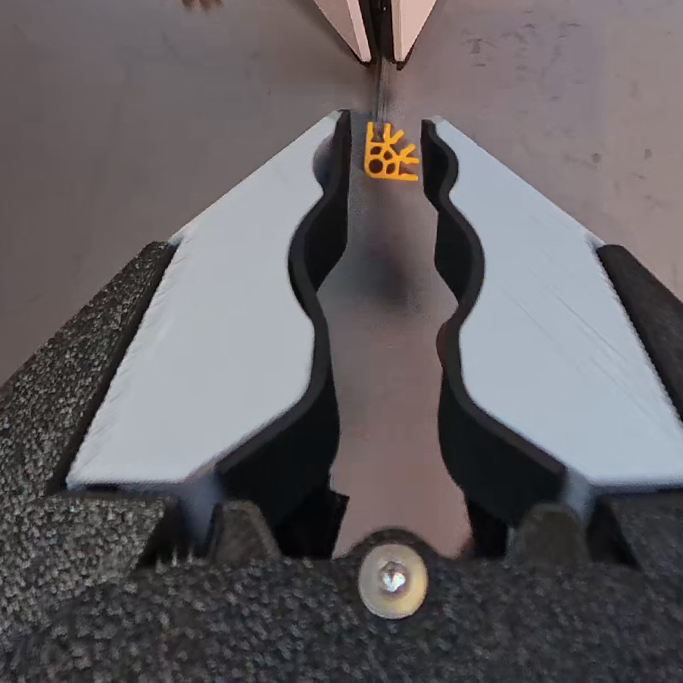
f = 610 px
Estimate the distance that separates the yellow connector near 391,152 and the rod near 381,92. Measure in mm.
17 millimetres.
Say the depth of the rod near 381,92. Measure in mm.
152 millimetres.
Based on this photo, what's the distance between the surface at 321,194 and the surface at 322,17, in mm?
77 millimetres.
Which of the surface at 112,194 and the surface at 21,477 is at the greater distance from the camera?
The surface at 112,194.
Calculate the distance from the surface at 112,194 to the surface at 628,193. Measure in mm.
139 millimetres.
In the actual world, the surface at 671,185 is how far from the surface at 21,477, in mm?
156 millimetres.
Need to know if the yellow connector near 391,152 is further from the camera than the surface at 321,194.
Yep.
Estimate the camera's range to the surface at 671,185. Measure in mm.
153 millimetres.
